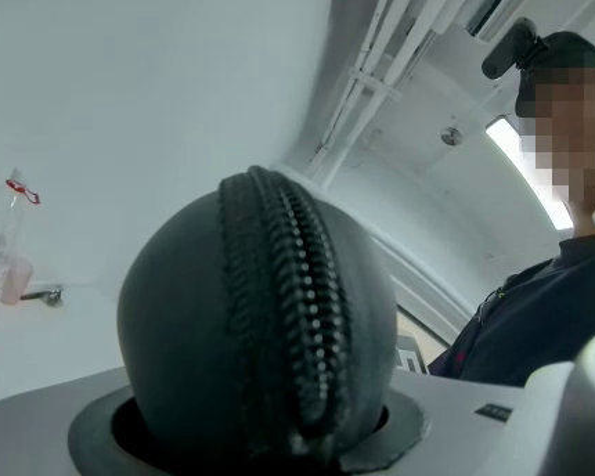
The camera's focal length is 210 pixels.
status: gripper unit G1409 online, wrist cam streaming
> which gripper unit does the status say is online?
The status says gripper unit G1409 is online.
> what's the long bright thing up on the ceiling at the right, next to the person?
a ceiling light
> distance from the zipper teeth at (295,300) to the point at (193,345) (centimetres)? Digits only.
3.1
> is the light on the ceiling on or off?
The ceiling light is on.
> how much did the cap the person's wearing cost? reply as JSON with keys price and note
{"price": null, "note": "can't tell the price of the cap from a photo"}
